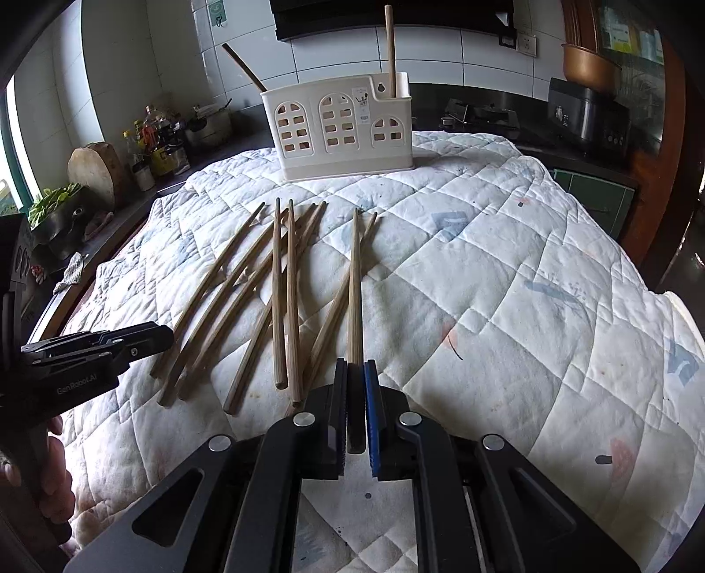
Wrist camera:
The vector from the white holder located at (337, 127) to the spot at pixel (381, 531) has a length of 15.5 inches.
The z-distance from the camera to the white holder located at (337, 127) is 11.8 inches.
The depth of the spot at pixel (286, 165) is 13.8 inches.
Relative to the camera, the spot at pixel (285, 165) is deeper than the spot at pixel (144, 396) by 7.8 inches.
